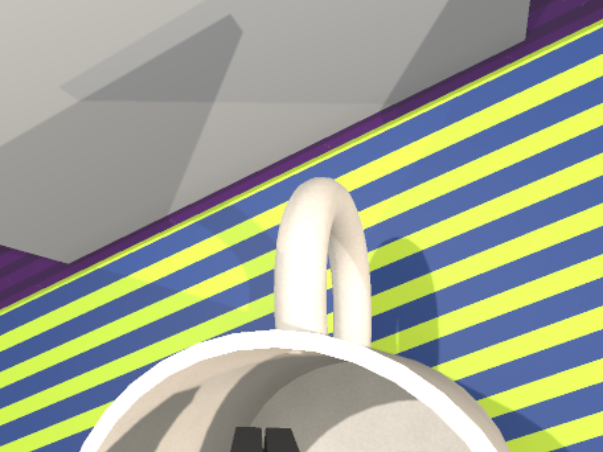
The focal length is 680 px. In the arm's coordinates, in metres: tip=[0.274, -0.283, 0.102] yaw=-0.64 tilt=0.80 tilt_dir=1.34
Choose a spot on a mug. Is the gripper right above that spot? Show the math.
Mug: pixel (352, 444)
Where the gripper would land if it went straight down: (351, 415)
Offset right in the image ≈ 0.000 m
Offset up in the image ≈ -0.009 m
Image right, in the arm's axes = (cos(yaw), sin(yaw)) = (cos(-0.64), sin(-0.64)) = (0.802, -0.597)
Image up, in the arm's axes = (-sin(yaw), cos(yaw)) = (0.597, 0.802)
Move = offset right × image right + offset up × image up = 0.000 × (0.802, -0.597) + (-0.009) × (0.597, 0.802) = (-0.005, -0.007) m
Goal = tip + move = (0.274, -0.283) + (-0.005, -0.007) = (0.269, -0.290) m
Distance to move = √((-0.005)² + (-0.007)²) = 0.009 m
Lined up (within 0.02 m)? 0.009 < 0.02, so yes
